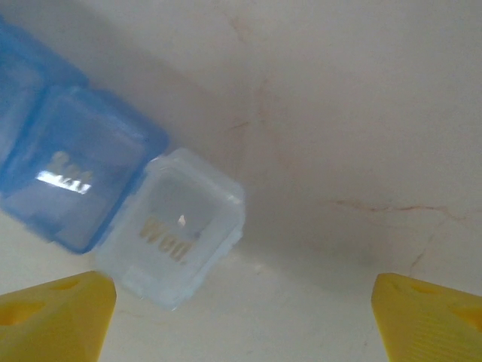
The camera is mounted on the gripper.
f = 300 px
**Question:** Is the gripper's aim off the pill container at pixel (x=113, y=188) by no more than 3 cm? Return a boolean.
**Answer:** False

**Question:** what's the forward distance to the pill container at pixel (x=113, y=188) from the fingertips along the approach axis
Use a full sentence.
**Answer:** Only counting the approach direction, the pill container at pixel (x=113, y=188) is forward of the fingertip plane by 0.4 in.

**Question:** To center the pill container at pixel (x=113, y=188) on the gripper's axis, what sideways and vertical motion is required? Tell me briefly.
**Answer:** Shift 1.6 in to the left and 1.2 in up.

